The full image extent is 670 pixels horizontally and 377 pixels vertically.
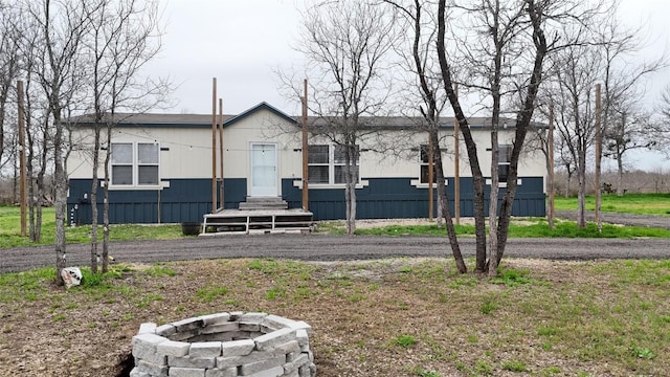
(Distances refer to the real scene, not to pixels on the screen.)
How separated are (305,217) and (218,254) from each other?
538cm

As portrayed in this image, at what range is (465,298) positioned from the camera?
6.48 m

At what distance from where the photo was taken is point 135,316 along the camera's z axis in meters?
5.91

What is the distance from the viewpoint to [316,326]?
560 cm

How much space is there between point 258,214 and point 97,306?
901 centimetres

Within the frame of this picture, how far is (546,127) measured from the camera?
631 inches

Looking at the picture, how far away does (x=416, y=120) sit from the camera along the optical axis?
13586mm

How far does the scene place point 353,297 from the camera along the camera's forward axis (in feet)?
21.5

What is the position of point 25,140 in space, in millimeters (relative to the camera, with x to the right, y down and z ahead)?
(-8956, -1379, 14203)

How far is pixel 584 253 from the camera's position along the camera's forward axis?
10258 mm

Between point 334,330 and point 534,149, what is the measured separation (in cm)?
1171

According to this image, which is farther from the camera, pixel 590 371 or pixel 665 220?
pixel 665 220

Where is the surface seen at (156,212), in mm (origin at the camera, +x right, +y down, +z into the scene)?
(-6276, 828, 17250)

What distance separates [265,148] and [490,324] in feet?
43.4

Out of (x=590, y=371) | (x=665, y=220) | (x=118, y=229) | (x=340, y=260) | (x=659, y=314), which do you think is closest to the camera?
(x=590, y=371)

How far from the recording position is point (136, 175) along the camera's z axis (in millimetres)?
17156

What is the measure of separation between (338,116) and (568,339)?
1106cm

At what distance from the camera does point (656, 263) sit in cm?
886

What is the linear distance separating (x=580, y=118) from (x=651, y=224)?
19.0 feet

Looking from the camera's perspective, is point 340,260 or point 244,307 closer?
point 244,307

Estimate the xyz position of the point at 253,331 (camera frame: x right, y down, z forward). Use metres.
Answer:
(-0.77, 1.36, 4.68)

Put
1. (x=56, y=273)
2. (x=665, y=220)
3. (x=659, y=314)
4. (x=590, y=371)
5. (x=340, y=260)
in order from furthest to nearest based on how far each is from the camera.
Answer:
(x=665, y=220) > (x=340, y=260) > (x=56, y=273) > (x=659, y=314) > (x=590, y=371)

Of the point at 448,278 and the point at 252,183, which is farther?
the point at 252,183
